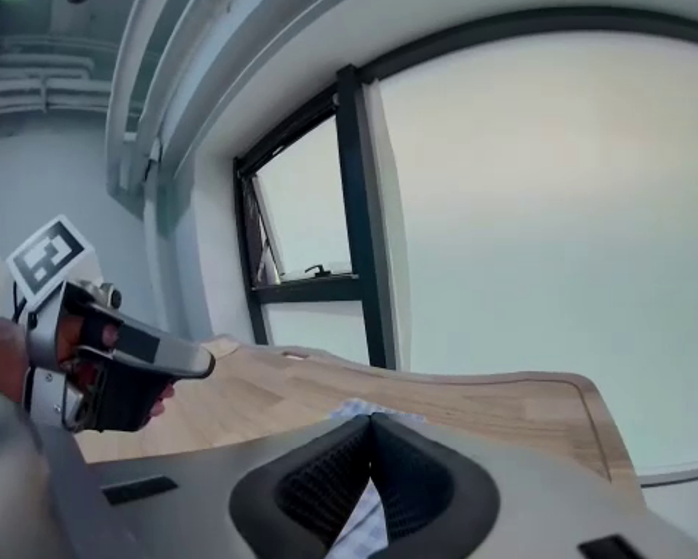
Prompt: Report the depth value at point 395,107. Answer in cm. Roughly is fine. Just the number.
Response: 76

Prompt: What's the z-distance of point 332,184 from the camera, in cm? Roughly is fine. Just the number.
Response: 102

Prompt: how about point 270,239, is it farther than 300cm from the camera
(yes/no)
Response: No

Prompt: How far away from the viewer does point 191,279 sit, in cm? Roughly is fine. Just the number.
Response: 132

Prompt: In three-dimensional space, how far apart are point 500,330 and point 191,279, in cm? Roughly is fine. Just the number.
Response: 170

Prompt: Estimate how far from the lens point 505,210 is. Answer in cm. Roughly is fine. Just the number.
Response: 58

